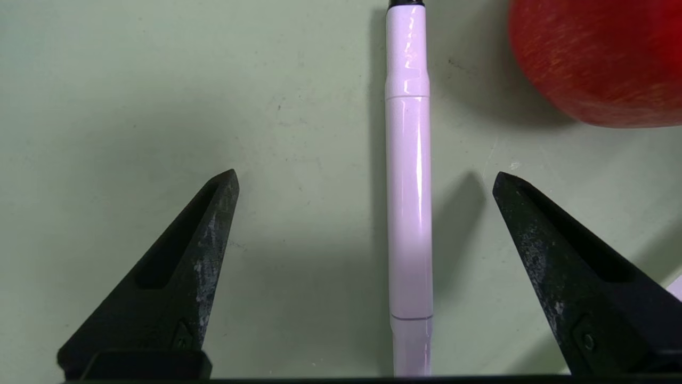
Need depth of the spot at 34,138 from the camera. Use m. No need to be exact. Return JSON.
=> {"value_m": 0.14}
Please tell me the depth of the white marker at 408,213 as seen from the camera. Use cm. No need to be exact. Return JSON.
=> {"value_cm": 12}
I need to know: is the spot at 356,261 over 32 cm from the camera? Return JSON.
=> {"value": false}
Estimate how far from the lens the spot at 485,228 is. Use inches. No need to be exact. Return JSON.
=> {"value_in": 5}
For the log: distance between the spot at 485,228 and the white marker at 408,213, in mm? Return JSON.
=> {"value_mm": 37}
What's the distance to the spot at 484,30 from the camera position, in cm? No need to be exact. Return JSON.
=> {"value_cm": 13}
